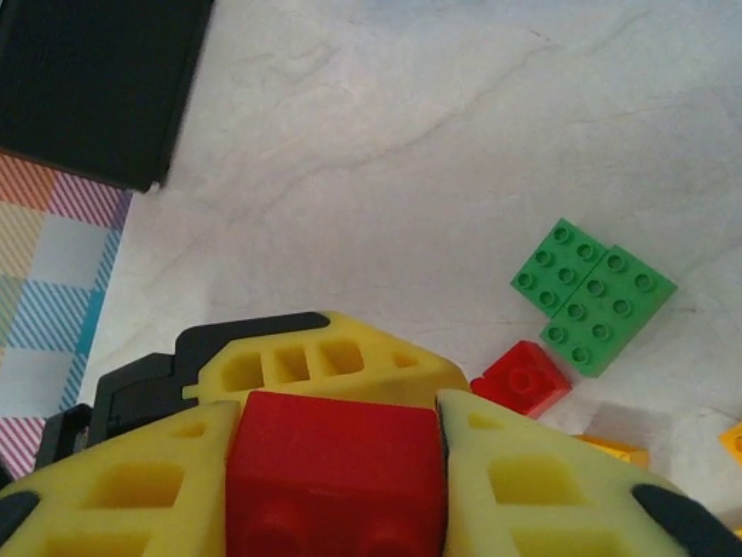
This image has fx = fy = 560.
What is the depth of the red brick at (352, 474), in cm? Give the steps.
True span ≈ 2.9 cm
Endpoints: (227, 474), (443, 474)
Apparent span = 443 - 227 = 216 px
Depth = focal length * true span / apparent span = 560 * 2.9 / 216 = 7.5 cm
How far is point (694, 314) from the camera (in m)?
0.273
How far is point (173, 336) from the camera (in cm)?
57.8
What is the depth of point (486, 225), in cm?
36.4
